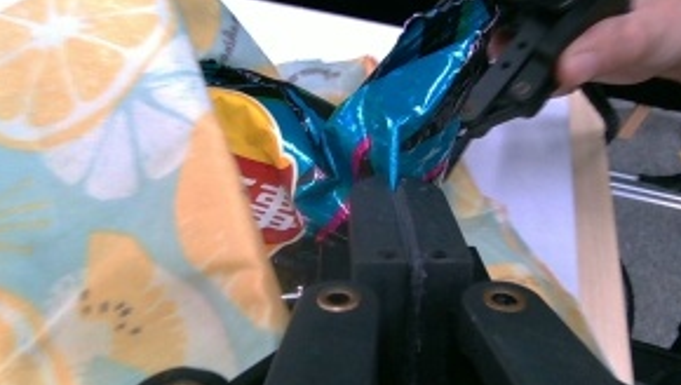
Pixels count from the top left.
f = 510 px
- From where the camera is, is the point at (510, 134) the more distant one compared to the point at (170, 329)?
- yes
- Give me the depth of the point at (653, 198). Tell me briefly.
- 50.1 in.
- How far is the point at (193, 296) from me, looking through this camera? Tell me briefly.
- Roughly 5.2 in from the viewpoint.
- Say how far the point at (510, 134) is from the point at (193, 296). Tell me briefly.
- Around 11.7 in.
- how far away is the point at (449, 235) from the camera in this shot
Answer in a sentence.
- I'd estimate 3.5 in.
- Tell me the distance from the camera to the point at (440, 156). Tell me briefly.
- Somewhere near 5.8 in.
